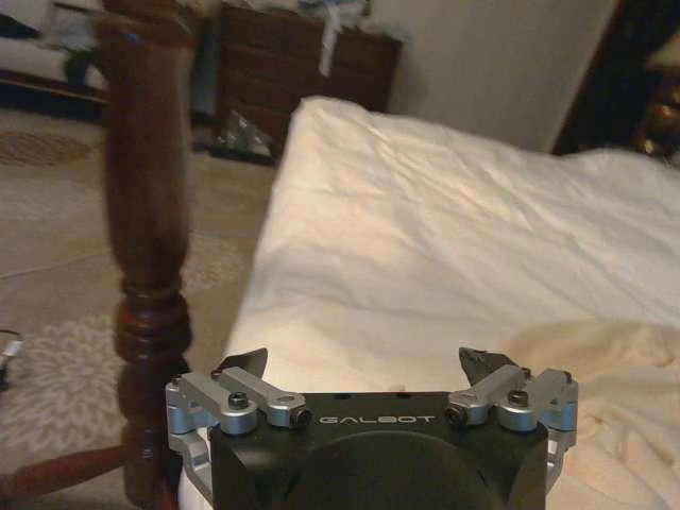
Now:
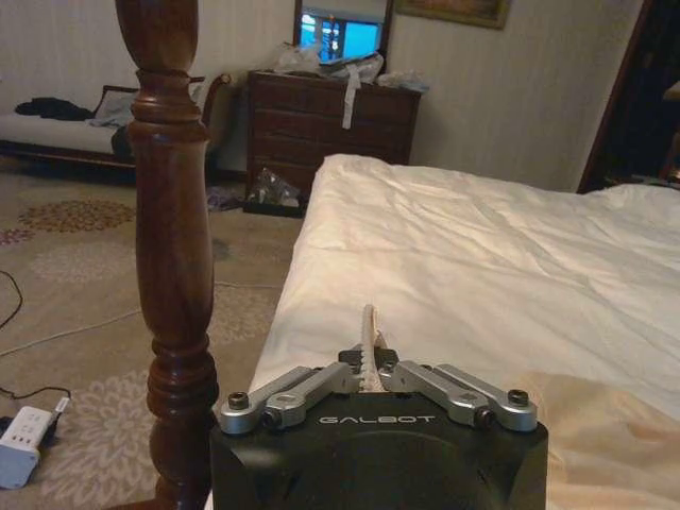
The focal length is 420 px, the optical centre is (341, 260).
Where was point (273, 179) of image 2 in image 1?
[243, 123]
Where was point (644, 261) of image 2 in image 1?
[622, 225]
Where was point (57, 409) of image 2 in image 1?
[8, 353]
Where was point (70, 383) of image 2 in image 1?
[22, 326]
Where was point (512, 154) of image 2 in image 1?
[488, 116]
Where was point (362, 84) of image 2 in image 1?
[343, 28]
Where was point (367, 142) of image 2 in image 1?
[344, 91]
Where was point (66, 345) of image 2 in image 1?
[15, 287]
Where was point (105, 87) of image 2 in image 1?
[55, 5]
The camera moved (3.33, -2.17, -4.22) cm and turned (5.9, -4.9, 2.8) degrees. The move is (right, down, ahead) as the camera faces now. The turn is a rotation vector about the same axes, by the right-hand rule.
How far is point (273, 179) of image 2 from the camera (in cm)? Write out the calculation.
Match in image 1: (243, 123)
Lens distortion: small
With the camera's turn undone = (243, 123) rotated by (-5.9, 4.9, -2.8) degrees = (277, 175)
Disparity in x = 277 - 273 = 4 px, too small to triangulate
Depth by eye ≈ 301.8 cm
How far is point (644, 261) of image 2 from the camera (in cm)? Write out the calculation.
Match in image 1: (622, 225)
Lens distortion: small
With the camera's turn undone = (622, 225) rotated by (-5.9, 4.9, -2.8) degrees = (674, 252)
Disparity in x = 674 - 644 = 30 px
Pixels from centre = 674 - 341 = 333 px
Depth = (focal length · move right - pixels from centre · move ahead) / disparity = (420 · 3.33 - 333 · (-4.22)) / 30 = (1398.6 - (-1405.26)) / 30 = 2803.86 / 30 = 93.5 cm
